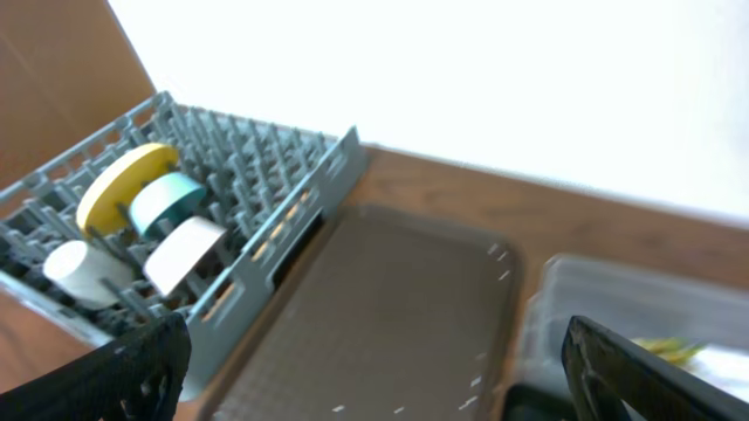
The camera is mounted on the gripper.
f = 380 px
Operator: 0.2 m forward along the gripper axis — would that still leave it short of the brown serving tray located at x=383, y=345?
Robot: yes
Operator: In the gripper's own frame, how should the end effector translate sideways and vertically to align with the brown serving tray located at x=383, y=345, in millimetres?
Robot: 13 right; 285 down
